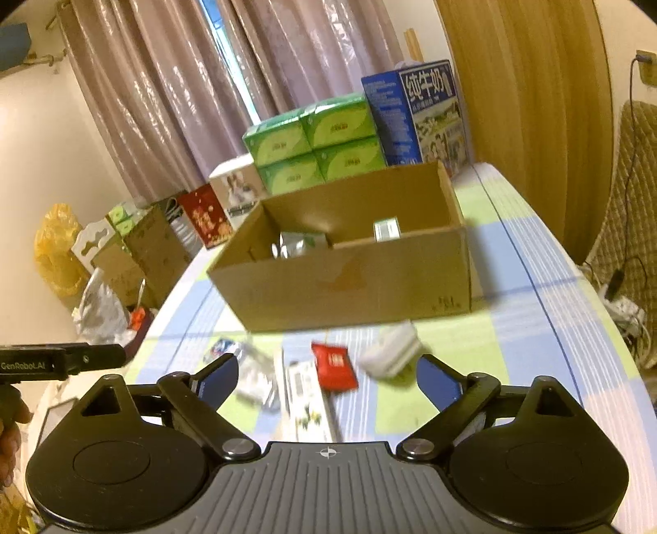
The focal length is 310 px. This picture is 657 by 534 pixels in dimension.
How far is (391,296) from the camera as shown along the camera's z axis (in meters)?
0.36

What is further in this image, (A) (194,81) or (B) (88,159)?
(B) (88,159)

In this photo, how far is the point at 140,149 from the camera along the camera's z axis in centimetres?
153.8

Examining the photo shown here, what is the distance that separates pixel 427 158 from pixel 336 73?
101.5 cm

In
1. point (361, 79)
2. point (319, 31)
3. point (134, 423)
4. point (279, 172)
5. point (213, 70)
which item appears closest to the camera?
point (134, 423)

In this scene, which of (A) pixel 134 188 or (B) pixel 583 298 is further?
(A) pixel 134 188

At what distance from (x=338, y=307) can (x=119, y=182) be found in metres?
2.06

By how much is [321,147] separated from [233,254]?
0.945 ft

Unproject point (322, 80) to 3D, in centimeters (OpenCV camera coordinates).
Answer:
(-3.0, -99.0, 125.5)

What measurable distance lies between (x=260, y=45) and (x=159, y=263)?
115.7cm

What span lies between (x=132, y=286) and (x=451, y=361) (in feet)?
4.34

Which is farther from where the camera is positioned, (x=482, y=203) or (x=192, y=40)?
(x=192, y=40)

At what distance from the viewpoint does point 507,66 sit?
0.49 meters

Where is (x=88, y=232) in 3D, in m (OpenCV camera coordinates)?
(-1.263, -0.273, 1.230)

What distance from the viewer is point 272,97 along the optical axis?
1.30 meters

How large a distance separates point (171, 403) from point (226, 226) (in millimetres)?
728

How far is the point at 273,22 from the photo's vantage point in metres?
1.05

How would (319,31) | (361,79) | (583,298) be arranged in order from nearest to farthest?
(583,298) → (361,79) → (319,31)

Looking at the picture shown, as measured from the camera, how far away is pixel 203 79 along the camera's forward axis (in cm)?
122.8

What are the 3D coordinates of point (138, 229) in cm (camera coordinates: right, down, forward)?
(-85.3, -24.8, 117.4)

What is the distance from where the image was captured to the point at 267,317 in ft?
1.43

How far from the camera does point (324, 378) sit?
332 mm

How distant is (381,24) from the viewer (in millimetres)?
1058
